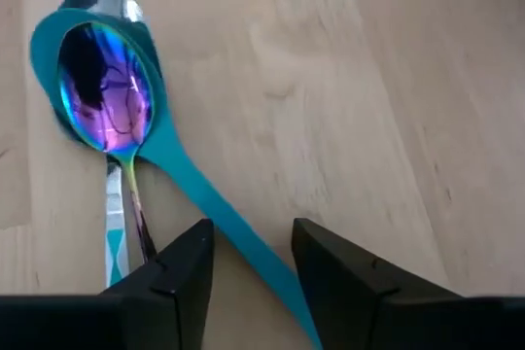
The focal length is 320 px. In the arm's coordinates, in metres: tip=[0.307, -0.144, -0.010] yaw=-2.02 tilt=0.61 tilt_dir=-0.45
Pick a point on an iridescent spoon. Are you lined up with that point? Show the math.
Iridescent spoon: pixel (105, 92)
Going straight down, the gripper lands at: (253, 230)
Gap right in the picture ≈ -0.049 m
Gap up in the picture ≈ 0.042 m
Picture right, in the arm's axes = (cos(yaw), sin(yaw)) = (cos(-2.02), sin(-2.02)) = (-0.434, -0.901)
Picture up, in the arm's axes = (-sin(yaw), cos(yaw)) = (0.901, -0.434)
Move = gap right × picture right + gap up × picture up = -0.049 × (-0.434, -0.901) + 0.042 × (0.901, -0.434) = (0.059, 0.026) m
New position = tip + move = (0.307, -0.144) + (0.059, 0.026) = (0.366, -0.118) m
Length of the move = √(0.059² + 0.026²) = 0.064 m
Lined up (within 0.02 m)? 0.064 ≥ 0.02, so no
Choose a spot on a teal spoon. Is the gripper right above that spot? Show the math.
Teal spoon: pixel (202, 185)
Going straight down, the gripper lands at: (253, 230)
Gap right in the picture ≈ -0.018 m
Gap up in the picture ≈ 0.014 m
Picture right, in the arm's axes = (cos(yaw), sin(yaw)) = (cos(-2.02), sin(-2.02)) = (-0.434, -0.901)
Picture up, in the arm's axes = (-sin(yaw), cos(yaw)) = (0.901, -0.434)
Move = gap right × picture right + gap up × picture up = -0.018 × (-0.434, -0.901) + 0.014 × (0.901, -0.434) = (0.020, 0.010) m
New position = tip + move = (0.307, -0.144) + (0.020, 0.010) = (0.327, -0.134) m
Length of the move = √(0.020² + 0.010²) = 0.022 m
Lined up (within 0.02 m)? 0.022 ≥ 0.02, so no
